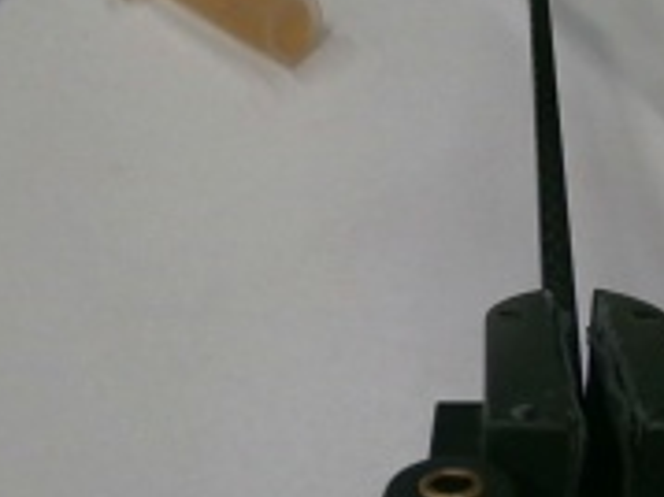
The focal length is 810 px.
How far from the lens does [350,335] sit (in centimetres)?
18.4

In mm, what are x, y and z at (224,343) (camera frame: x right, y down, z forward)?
(-24, 22, 193)

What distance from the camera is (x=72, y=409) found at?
0.193 m

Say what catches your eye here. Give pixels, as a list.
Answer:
- thin black chopstick (547, 146)

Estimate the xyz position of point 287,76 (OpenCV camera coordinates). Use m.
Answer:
(-0.011, -0.049, 0.240)

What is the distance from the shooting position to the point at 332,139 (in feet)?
0.723

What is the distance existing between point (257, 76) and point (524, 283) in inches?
4.20

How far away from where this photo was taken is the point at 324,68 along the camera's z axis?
0.778ft

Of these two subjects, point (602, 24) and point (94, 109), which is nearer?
point (602, 24)

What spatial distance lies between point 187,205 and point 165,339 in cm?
4.0

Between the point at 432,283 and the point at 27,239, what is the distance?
110 millimetres

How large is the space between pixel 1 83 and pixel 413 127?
0.434 feet

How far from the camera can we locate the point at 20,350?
0.207 metres

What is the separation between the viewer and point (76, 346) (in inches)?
8.02

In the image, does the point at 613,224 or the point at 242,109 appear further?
the point at 242,109

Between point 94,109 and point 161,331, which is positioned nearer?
point 161,331

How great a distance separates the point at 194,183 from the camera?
225 millimetres

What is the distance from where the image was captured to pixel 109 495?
178 mm
